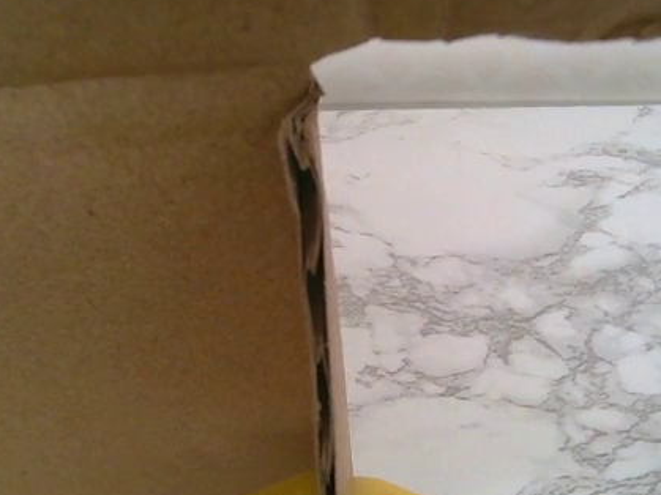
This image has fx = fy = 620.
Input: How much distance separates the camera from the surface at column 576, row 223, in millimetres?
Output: approx. 353 mm
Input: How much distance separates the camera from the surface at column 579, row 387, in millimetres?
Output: approx. 290 mm
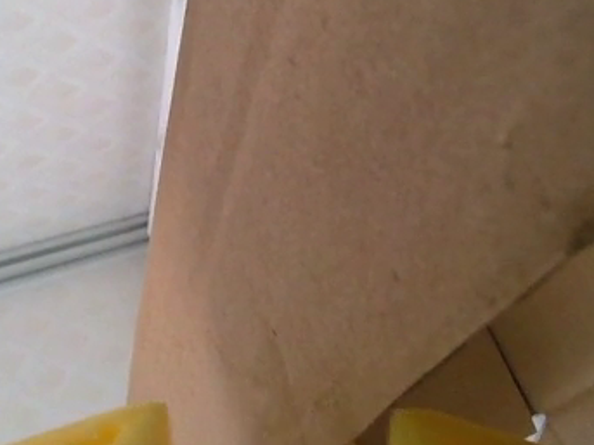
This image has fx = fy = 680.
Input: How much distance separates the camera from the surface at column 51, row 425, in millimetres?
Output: approx. 749 mm
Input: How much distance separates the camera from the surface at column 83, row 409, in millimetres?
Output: approx. 765 mm
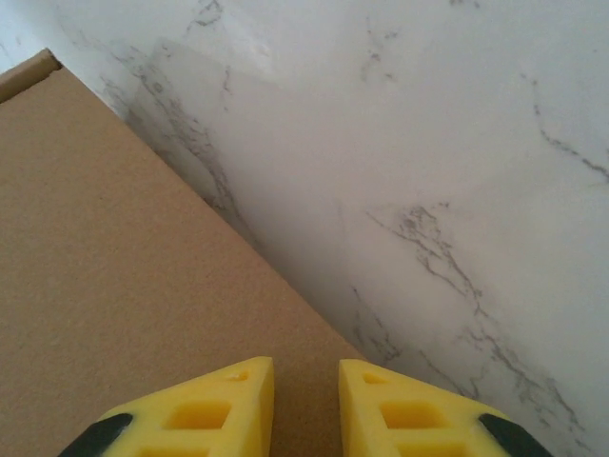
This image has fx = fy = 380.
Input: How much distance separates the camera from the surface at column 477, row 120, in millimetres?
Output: approx. 75 mm
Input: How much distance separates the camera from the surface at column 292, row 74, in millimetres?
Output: approx. 100 mm
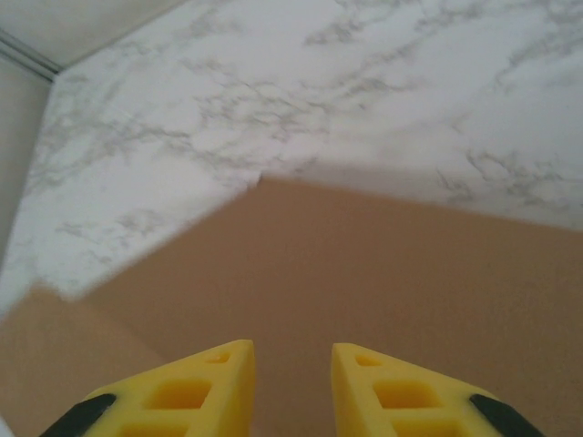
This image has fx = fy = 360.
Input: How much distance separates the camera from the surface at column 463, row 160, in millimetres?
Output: approx. 262 mm
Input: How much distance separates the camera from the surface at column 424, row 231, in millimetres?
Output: approx. 159 mm
